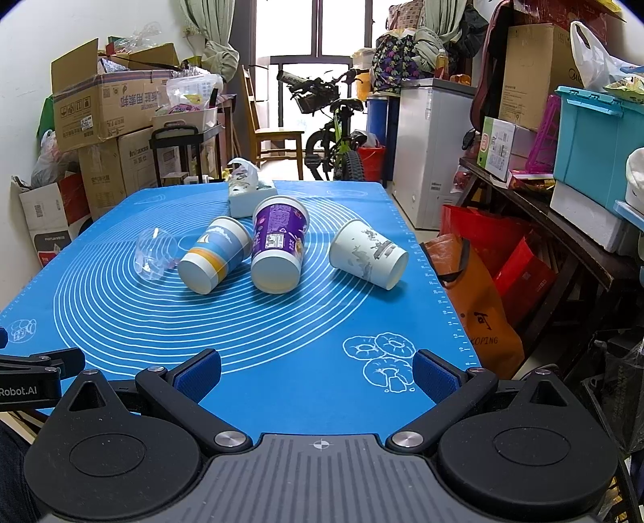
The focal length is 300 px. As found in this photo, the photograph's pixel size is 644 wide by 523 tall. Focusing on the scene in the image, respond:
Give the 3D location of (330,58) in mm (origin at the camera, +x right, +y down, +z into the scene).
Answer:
(75, -2252, 2418)

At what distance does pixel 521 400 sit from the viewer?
0.066m

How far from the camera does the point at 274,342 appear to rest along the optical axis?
0.279 m

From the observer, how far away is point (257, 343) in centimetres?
27.7

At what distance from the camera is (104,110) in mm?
616

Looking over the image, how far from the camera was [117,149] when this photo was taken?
0.746m

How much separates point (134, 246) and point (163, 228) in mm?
76

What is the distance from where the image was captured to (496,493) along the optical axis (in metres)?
0.035

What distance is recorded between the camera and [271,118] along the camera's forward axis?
108.76 inches

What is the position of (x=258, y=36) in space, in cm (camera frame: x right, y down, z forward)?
(-52.1, -198.0, 179.0)

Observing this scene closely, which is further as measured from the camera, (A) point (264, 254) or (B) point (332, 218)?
(B) point (332, 218)

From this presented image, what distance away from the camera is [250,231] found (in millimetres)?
475

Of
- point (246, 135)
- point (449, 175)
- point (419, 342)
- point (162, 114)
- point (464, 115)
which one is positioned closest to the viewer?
point (419, 342)

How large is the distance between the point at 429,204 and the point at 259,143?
4.237 ft

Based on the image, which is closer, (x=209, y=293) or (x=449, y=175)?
(x=209, y=293)

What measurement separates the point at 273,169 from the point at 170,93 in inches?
62.74

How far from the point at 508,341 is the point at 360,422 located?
23.20 inches

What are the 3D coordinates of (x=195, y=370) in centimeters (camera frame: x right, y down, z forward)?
(-4.8, 3.3, 10.2)

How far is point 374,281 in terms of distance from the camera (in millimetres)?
342

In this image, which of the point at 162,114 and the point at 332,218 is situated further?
the point at 162,114

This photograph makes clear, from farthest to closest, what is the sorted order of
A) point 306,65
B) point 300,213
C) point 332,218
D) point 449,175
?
point 306,65, point 449,175, point 332,218, point 300,213

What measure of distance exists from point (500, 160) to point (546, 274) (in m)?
0.433

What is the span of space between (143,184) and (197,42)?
1300 mm
